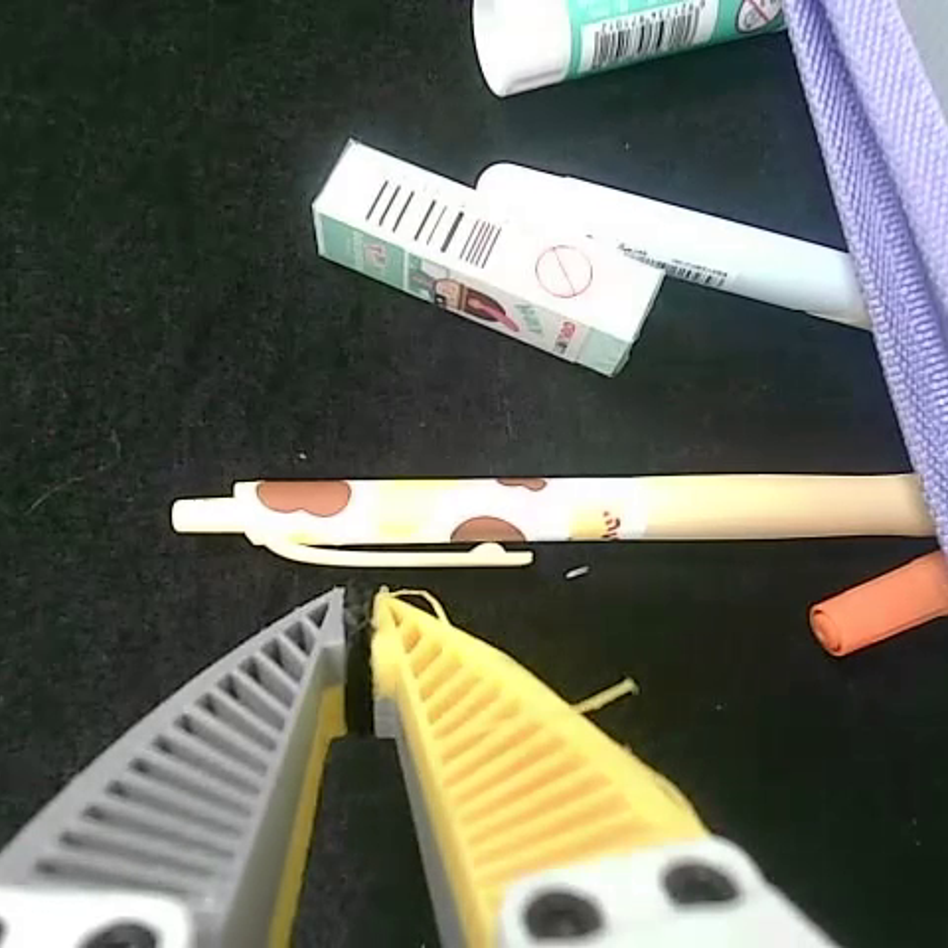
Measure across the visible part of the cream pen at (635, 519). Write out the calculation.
Physical size ≈ 13.3 cm
Endpoints: (172, 526), (929, 516)
Size in the image = √((929 − 172)² + (526 − 516)²) = 757 px
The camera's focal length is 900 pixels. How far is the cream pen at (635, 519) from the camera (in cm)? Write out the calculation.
Distance from the camera = focal length × physical size / size in the image = 900 × 13.3 / 757 = 15.8 cm
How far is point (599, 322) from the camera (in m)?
0.16
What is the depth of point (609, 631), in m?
0.16
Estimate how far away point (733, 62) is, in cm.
19.0
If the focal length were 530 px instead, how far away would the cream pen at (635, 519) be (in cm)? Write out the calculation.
Distance from the camera = focal length × physical size / size in the image = 530 × 13.3 / 757 = 9.3 cm
